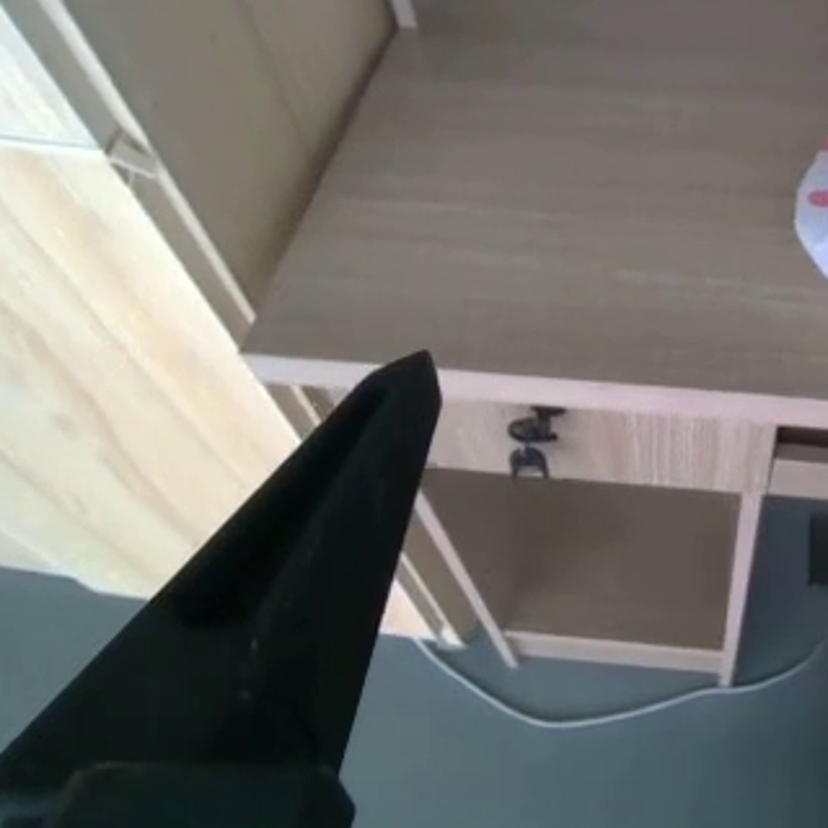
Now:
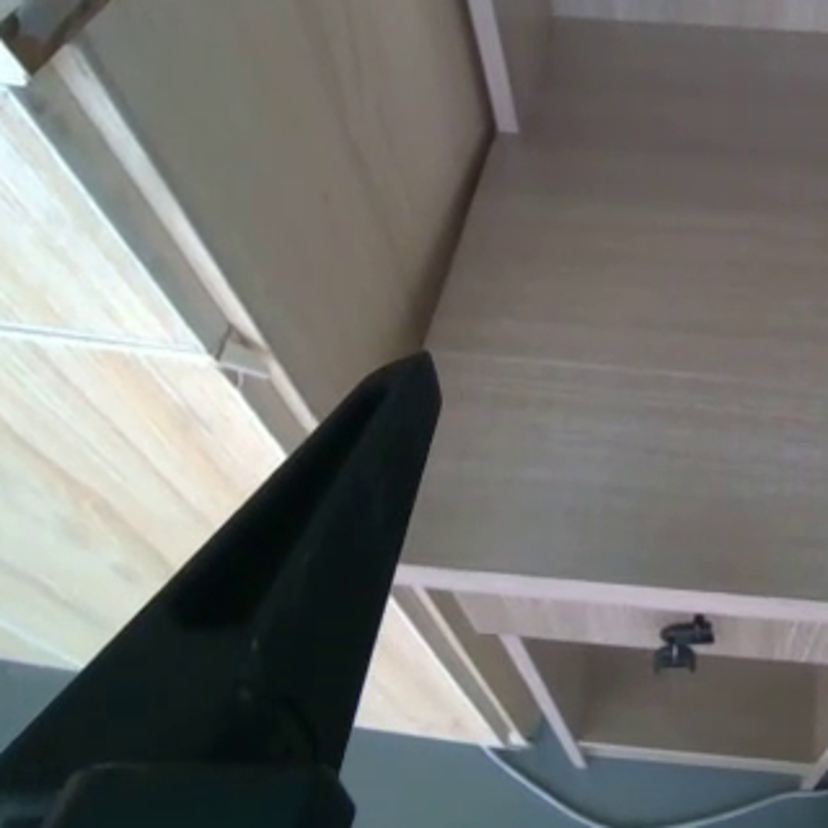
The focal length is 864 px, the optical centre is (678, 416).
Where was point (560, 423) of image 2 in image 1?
[427, 251]
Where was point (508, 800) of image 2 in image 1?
[445, 699]
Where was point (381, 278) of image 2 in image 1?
[275, 129]
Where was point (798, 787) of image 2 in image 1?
[718, 683]
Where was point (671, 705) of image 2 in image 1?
[594, 599]
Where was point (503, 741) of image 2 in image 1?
[436, 636]
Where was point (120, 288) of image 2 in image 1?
[18, 77]
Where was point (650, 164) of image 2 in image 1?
[532, 53]
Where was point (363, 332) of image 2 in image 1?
[256, 172]
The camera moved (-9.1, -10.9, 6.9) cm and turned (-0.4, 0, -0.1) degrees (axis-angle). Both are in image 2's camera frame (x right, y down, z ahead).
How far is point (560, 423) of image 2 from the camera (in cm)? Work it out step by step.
Same point in image 1: (427, 251)
Lens distortion: small
Corrected for the turn = (427, 251) rotated by (0.4, 0, 0.1) degrees = (427, 244)
Shift in y = 244 - 423 = -179 px
Pixels from centre = 244 - 416 = -172 px
Depth = (focal length * move down - pixels from centre * move ahead) / shift = (864 * (-10.9) - (-172) * 6.9) / (-179) = (-9417.6 - (-1186.8)) / (-179) = -8230.8 / (-179) = 46.0 cm
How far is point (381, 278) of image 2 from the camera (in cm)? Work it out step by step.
Same point in image 1: (275, 129)
Lens distortion: small
Corrected for the turn = (275, 129) rotated by (0.4, 0, 0.1) degrees = (275, 122)
Shift in y = 122 - 278 = -156 px
Pixels from centre = 122 - 416 = -294 px
Depth = (focal length * move down - pixels from centre * move ahead) / shift = (864 * (-10.9) - (-294) * 6.9) / (-156) = (-9417.6 - (-2028.6)) / (-156) = -7389 / (-156) = 47.4 cm
